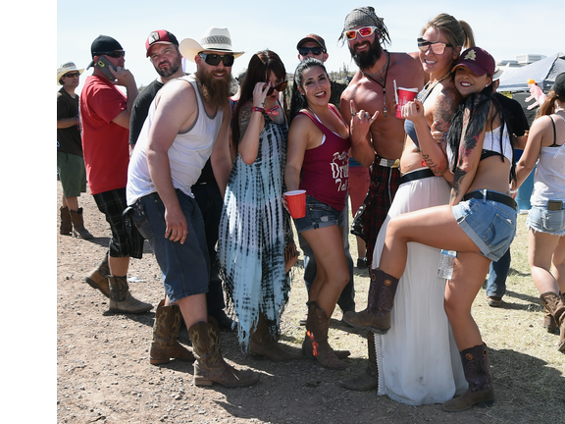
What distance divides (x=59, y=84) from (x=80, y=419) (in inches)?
247

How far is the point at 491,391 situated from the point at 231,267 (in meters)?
1.83

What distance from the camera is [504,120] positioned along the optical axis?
9.43 feet

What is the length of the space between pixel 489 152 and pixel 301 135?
1.22m

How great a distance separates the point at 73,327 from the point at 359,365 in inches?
96.4

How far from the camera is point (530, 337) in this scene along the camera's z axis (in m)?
4.32

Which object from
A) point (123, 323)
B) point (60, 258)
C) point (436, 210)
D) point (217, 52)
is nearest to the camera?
point (436, 210)

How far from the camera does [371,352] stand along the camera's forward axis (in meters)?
3.46

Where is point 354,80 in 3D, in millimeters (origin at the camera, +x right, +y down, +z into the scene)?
(558, -1014, 4163)

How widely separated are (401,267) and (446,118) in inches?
35.1

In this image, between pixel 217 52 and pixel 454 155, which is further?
pixel 217 52

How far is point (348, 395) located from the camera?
3.42 m

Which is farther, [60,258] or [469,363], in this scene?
[60,258]

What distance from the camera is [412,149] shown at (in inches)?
127

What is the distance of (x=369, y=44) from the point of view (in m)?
3.94

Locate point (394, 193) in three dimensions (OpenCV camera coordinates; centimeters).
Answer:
(81, -13, 387)

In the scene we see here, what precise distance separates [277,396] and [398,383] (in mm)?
778

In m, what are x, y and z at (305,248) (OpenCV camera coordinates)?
(0.18, 0.29, 4.32)

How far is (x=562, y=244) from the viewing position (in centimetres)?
428

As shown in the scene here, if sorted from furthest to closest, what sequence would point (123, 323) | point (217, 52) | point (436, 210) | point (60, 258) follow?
1. point (60, 258)
2. point (123, 323)
3. point (217, 52)
4. point (436, 210)

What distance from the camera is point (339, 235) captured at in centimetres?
372

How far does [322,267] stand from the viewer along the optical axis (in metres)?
3.71

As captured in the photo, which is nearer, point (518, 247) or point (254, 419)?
point (254, 419)
